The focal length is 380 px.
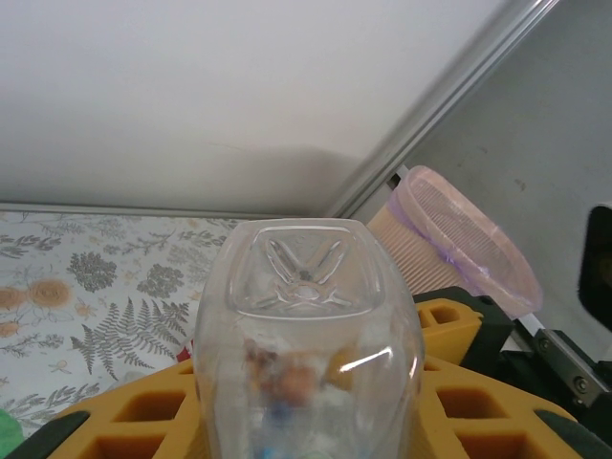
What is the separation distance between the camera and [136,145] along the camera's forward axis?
569 mm

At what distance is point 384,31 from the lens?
0.63m

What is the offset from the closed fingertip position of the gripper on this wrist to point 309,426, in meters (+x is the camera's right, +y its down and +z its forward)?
(-0.001, -0.007, -0.040)

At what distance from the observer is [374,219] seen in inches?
21.68

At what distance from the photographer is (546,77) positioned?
0.72 metres

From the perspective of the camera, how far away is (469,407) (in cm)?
7.1

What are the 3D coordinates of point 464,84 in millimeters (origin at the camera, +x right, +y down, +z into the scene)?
(337, -301, 776)

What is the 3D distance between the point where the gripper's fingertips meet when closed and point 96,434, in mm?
49

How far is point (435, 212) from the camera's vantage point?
68.2cm

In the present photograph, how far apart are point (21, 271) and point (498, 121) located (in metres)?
0.86

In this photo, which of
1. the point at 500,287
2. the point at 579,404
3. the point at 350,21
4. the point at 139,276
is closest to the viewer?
the point at 579,404

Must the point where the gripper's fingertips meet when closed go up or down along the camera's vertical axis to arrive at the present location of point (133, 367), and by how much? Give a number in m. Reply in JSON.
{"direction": "down", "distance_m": 0.127}

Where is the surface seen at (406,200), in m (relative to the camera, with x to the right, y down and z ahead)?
(0.137, -0.038, 0.492)

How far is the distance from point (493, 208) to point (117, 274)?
0.72 m

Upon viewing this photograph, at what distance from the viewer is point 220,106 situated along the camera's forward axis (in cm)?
58.9

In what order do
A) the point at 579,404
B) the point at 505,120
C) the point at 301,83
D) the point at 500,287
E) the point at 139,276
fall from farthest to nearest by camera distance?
the point at 505,120 > the point at 301,83 > the point at 139,276 > the point at 500,287 > the point at 579,404

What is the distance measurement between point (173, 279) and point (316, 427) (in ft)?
1.78

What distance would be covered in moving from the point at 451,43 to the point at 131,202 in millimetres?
684

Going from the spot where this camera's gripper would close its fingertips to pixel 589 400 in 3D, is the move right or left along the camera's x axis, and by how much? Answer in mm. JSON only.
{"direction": "right", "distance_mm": 101}

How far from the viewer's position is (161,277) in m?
0.55

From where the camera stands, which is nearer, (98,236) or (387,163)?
(98,236)

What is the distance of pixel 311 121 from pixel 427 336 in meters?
0.63

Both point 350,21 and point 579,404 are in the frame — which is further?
point 350,21

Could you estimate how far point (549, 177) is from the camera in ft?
2.37

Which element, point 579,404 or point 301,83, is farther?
point 301,83

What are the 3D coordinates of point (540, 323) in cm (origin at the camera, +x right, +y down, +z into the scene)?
(47.0, 18.5, 73.3)

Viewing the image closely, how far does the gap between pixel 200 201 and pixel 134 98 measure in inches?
10.42
